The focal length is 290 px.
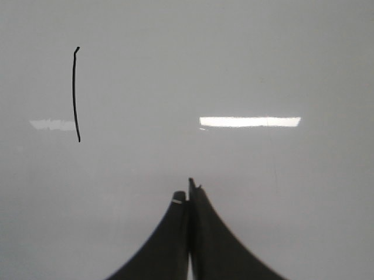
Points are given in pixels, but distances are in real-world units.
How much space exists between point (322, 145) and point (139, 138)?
0.223 metres

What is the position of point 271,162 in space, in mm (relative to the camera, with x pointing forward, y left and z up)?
(352, -103, -27)

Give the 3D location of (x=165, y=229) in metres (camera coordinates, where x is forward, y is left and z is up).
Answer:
(0.085, 0.006, -0.026)

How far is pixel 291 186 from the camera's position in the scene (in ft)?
1.148

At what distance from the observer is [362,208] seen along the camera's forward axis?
1.119ft

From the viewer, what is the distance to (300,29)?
350 mm

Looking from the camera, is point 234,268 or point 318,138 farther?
point 318,138

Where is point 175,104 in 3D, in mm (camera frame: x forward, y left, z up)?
(367, 15, 46)

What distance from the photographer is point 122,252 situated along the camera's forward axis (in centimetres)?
37.5

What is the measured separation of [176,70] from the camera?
0.368 m

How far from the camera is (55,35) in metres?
0.392

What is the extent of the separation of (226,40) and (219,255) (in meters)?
0.331

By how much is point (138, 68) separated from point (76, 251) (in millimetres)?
252

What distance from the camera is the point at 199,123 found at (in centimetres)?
36.3

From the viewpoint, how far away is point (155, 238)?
80mm

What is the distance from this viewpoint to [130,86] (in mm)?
375

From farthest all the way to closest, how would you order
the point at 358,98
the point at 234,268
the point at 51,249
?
the point at 51,249 → the point at 358,98 → the point at 234,268

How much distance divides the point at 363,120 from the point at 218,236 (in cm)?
33.0

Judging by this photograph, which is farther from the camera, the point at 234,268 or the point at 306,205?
the point at 306,205

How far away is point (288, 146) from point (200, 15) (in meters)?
0.197

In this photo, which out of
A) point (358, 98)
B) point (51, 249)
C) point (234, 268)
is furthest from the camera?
point (51, 249)
